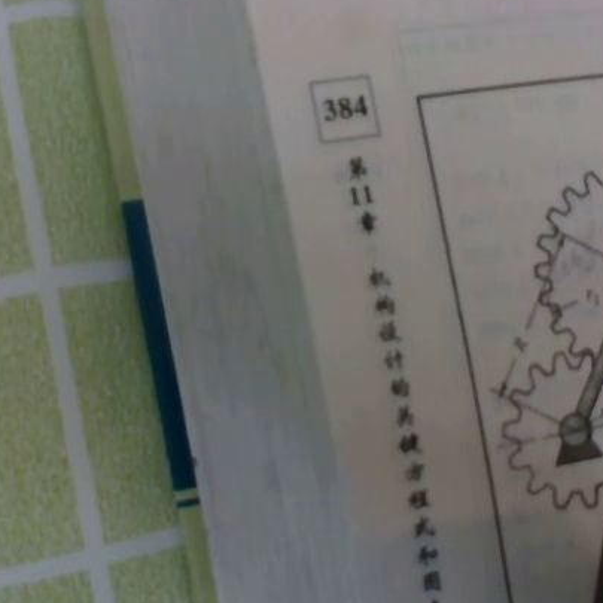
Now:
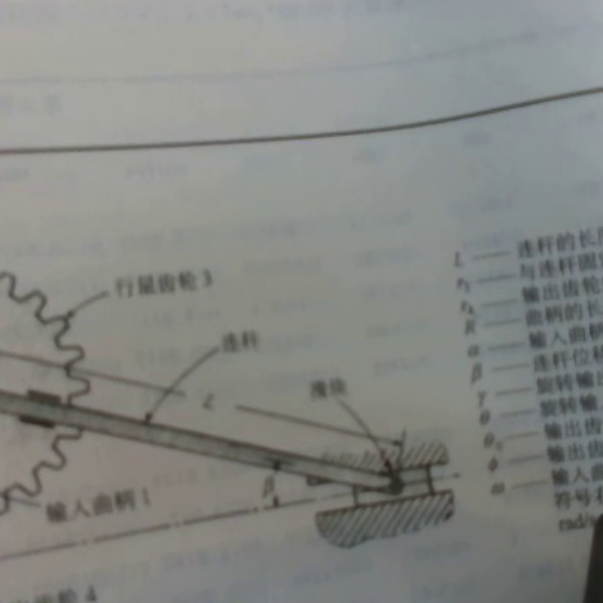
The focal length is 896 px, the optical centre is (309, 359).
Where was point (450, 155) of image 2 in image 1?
out of view
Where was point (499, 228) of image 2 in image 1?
out of view
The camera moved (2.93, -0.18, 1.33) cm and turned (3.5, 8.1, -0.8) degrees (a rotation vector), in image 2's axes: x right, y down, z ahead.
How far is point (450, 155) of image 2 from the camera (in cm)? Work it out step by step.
Same point in image 1: out of view, so can't triangulate
Depth ≈ 11.6 cm
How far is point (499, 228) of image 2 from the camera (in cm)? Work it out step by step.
Same point in image 1: out of view, so can't triangulate
Depth ≈ 11.7 cm
